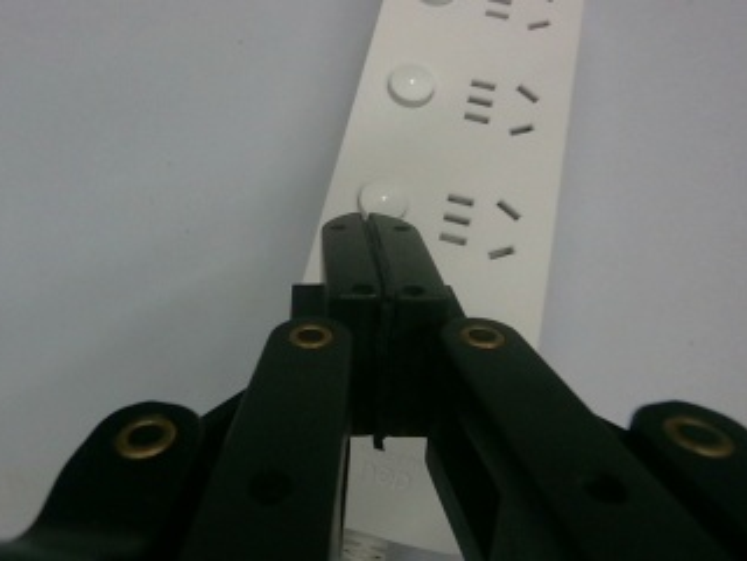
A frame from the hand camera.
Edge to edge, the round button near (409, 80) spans 1.5 cm.
